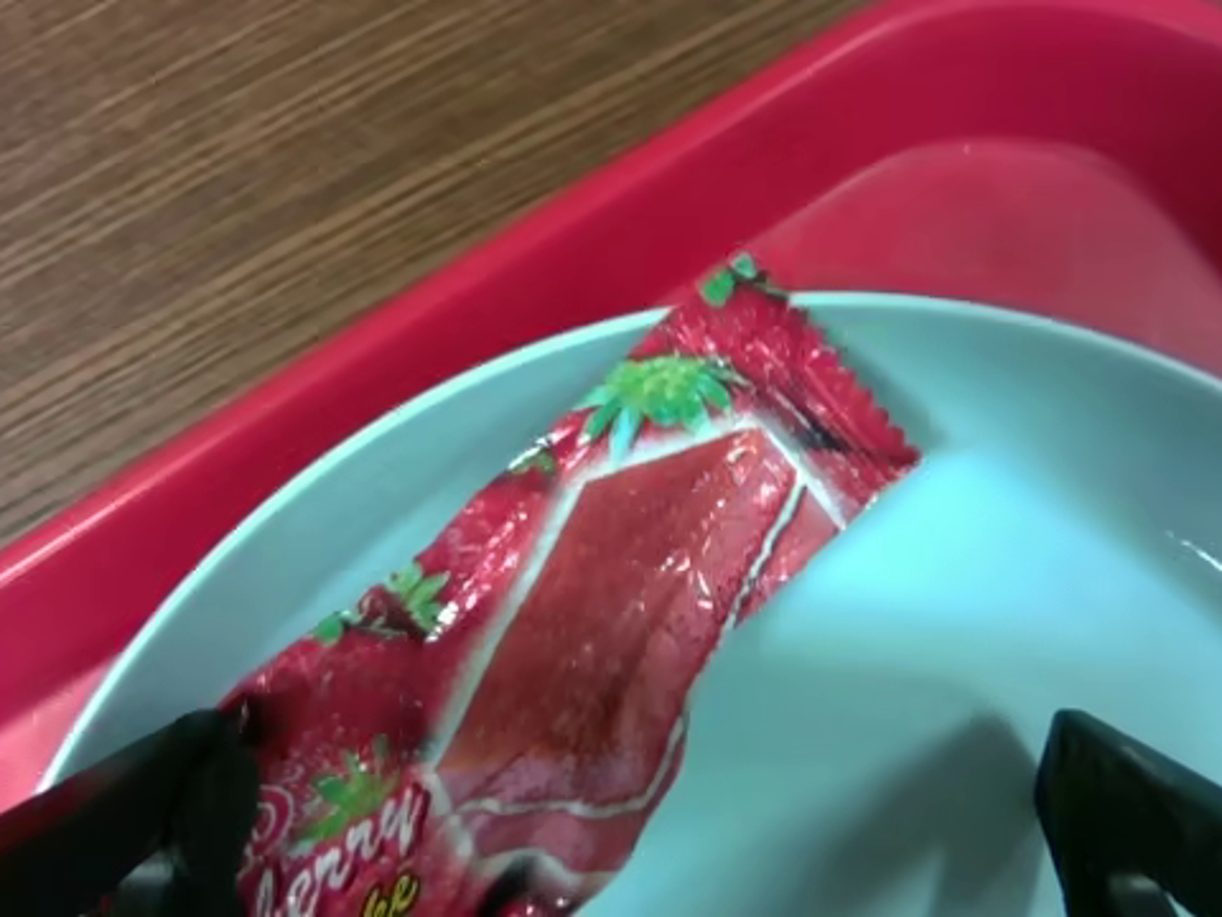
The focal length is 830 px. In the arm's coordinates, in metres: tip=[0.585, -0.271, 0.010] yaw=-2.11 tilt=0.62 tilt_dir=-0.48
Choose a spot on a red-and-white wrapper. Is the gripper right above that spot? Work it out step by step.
Red-and-white wrapper: at (591, 612)
Going straight down, the gripper lands at: (636, 753)
Offset right in the image ~ -0.005 m
Offset up in the image ~ 0.017 m
Image right, in the arm's axes = (cos(yaw), sin(yaw)) = (cos(-2.11), sin(-2.11)) = (-0.513, -0.858)
Image up, in the arm's axes = (-sin(yaw), cos(yaw)) = (0.858, -0.513)
Move = offset right * image right + offset up * image up = -0.005 * (-0.513, -0.858) + 0.017 * (0.858, -0.513) = (0.017, -0.004) m
Goal = tip + move = (0.585, -0.271) + (0.017, -0.004) = (0.602, -0.275) m
Distance to move = sqrt(0.017**2 + (-0.004)**2) = 0.017 m
Lined up (within 0.02 m)? 0.017 < 0.02, so yes
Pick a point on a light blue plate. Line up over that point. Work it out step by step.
Light blue plate: at (1052, 612)
Going straight down, the gripper lands at: (636, 753)
Offset right in the image ~ 0.049 m
Offset up in the image ~ 0.017 m
Image right, in the arm's axes = (cos(yaw), sin(yaw)) = (cos(-2.11), sin(-2.11)) = (-0.513, -0.858)
Image up, in the arm's axes = (-sin(yaw), cos(yaw)) = (0.858, -0.513)
Move = offset right * image right + offset up * image up = 0.049 * (-0.513, -0.858) + 0.017 * (0.858, -0.513) = (-0.011, -0.051) m
Goal = tip + move = (0.585, -0.271) + (-0.011, -0.051) = (0.574, -0.322) m
Distance to move = sqrt((-0.011)**2 + (-0.051)**2) = 0.052 m
Lined up before moving (within 0.02 m)? 0.052 >= 0.02, so no
